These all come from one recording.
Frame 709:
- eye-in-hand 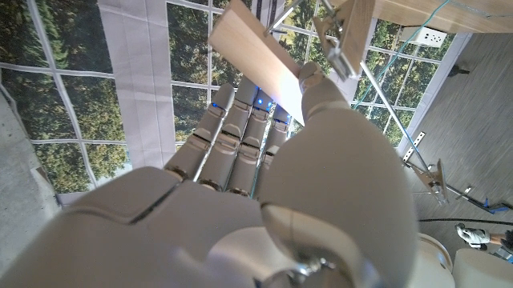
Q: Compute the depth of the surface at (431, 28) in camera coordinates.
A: 64.2 cm
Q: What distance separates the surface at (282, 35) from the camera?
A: 58.3 cm
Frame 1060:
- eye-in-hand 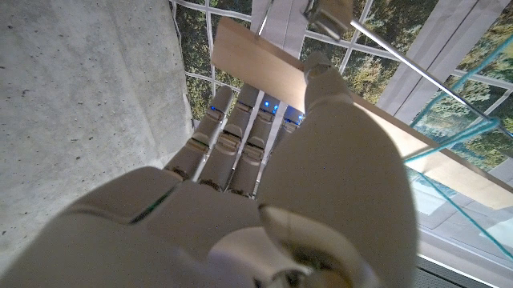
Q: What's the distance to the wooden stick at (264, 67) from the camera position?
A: 12.1 cm
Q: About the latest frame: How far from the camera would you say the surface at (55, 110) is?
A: 41.1 cm
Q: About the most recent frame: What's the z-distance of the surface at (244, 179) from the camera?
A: 11.1 cm
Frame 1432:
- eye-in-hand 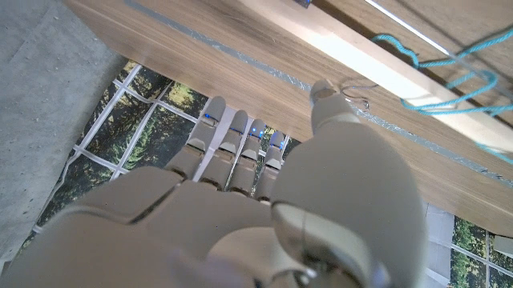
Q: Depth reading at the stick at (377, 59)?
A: 18.7 cm
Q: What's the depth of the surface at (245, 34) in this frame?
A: 24.6 cm
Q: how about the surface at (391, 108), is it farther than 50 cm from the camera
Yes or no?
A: no
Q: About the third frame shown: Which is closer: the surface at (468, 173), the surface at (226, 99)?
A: the surface at (468, 173)
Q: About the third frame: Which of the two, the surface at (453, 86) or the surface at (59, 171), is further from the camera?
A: the surface at (59, 171)
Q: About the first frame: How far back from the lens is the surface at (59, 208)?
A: 66.2 cm
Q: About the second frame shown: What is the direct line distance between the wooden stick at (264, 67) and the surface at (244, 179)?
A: 7.1 cm
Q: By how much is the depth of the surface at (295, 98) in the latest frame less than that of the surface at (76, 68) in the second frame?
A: 8.1 cm
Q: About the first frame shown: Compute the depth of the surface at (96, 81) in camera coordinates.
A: 51.3 cm
